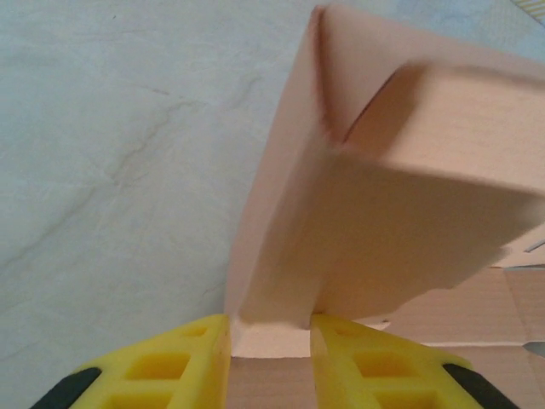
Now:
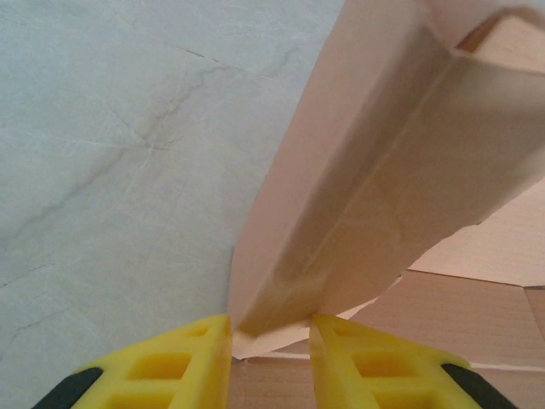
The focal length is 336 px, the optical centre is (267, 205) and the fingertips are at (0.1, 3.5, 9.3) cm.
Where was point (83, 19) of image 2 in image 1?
[56, 69]
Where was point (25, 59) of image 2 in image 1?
[5, 111]
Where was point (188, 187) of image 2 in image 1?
[154, 218]
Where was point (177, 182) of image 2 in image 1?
[144, 215]
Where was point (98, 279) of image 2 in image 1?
[71, 311]
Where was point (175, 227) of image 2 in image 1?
[142, 257]
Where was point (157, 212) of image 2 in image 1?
[125, 245]
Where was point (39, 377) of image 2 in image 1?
[17, 402]
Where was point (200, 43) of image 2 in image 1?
[166, 81]
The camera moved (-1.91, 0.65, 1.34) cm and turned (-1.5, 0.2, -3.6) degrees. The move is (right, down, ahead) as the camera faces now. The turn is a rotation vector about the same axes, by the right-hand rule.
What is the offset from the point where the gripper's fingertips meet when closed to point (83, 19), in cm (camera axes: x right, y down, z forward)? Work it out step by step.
Same point in image 1: (56, 69)
Lens distortion: small
Without the rotation = (56, 69) rotated by (1.5, -0.2, 3.6) degrees = (61, 45)
Shift in y = 45 - 19 = 26 px
Pixels from centre = 45 - 205 = -160 px
Depth = (focal length * move down - pixels from centre * move ahead) / shift = (336 * 0.65 - (-160) * 1.34) / 26 = (218.4 - (-214.4)) / 26 = 432.8 / 26 = 16.6 cm
Right of the camera ≈ -9.3 cm
Down from the camera ≈ -9.4 cm
From the fingertips = (right, down, depth) - fingertips = (-9.3, -9.4, 16.6) - (0.1, 3.5, 9.3) = (-9.4, -12.9, 7.3) cm
Between the fingers? no
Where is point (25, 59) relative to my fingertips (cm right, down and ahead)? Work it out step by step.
Same point in image 1: (5, 111)
Lens distortion: small
Without the rotation = (5, 111) rotated by (1.5, -0.2, 3.6) degrees = (8, 85)
Shift in y = 85 - 59 = 26 px
Pixels from centre = 85 - 205 = -120 px
Depth = (focal length * move down - pixels from centre * move ahead) / shift = (336 * 0.65 - (-120) * 1.34) / 26 = (218.4 - (-160.8)) / 26 = 379.2 / 26 = 14.6 cm
Right of the camera ≈ -10.7 cm
Down from the camera ≈ -6.5 cm
From the fingertips = (right, down, depth) - fingertips = (-10.7, -6.5, 14.6) - (0.1, 3.5, 9.3) = (-10.8, -10.0, 5.3) cm
Between the fingers? no
